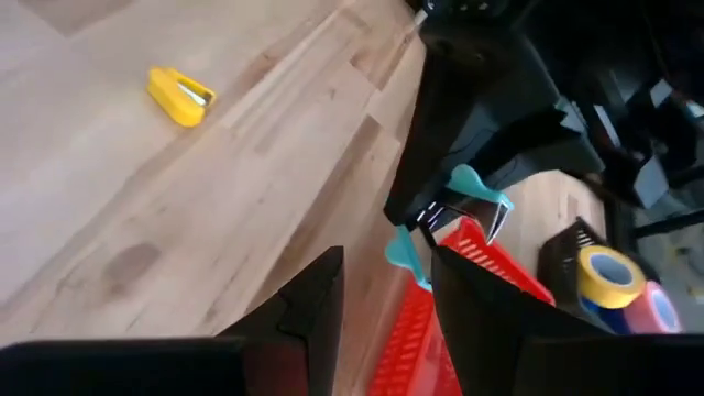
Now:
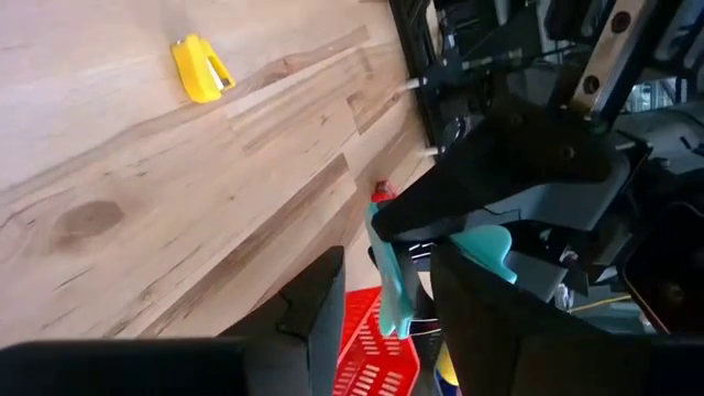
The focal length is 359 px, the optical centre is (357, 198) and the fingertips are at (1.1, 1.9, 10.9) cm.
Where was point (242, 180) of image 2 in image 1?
[267, 180]
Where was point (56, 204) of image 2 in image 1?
[95, 261]
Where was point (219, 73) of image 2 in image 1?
[196, 91]
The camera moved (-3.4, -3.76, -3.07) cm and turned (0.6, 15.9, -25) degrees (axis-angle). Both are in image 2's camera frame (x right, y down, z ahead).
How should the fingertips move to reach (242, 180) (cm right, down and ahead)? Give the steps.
Match in image 1: (267, 180)
Lens distortion: small
With the camera's turn undone = (267, 180) rotated by (-0.6, -15.9, 25) degrees = (172, 118)
Shift in x = 172 - 242 = -70 px
Pixels from centre = 172 - 357 = -185 px
Depth = (focal length × move right - pixels from centre × move ahead) / shift = (359 × (-3.4) - (-185) × (-3.07)) / (-70) = (-1220.6 - 567.95) / (-70) = -1788.55 / (-70) = 25.6 cm
Right of the camera = (x - centre x) × depth / focal length = (242 - 357) × 25.6 / 359 = -8.2 cm
Down from the camera = (y - centre y) × depth / focal length = (180 - 198) × 25.6 / 359 = -1.3 cm
From the fingertips = (right, down, depth) - fingertips = (-8.2, -1.3, 25.6) - (1.1, 1.9, 10.9) = (-9.3, -3.2, 14.7) cm
Between the fingers? no
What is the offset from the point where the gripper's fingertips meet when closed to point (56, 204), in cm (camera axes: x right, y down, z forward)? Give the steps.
Match in image 1: (95, 261)
Lens distortion: small
With the camera's turn undone = (95, 261) rotated by (-0.6, -15.9, 25) degrees = (-105, 105)
Shift in x = -105 - 56 = -161 px
Pixels from centre = -105 - 357 = -462 px
Depth = (focal length × move right - pixels from centre × move ahead) / shift = (359 × (-3.4) - (-462) × (-3.07)) / (-161) = (-1220.6 - 1418.34) / (-161) = -2638.94 / (-161) = 16.4 cm
Right of the camera ≈ -14.0 cm
Down from the camera ≈ 0.3 cm
From the fingertips = (right, down, depth) - fingertips = (-14.0, 0.3, 16.4) - (1.1, 1.9, 10.9) = (-15.1, -1.6, 5.5) cm
Between the fingers? no
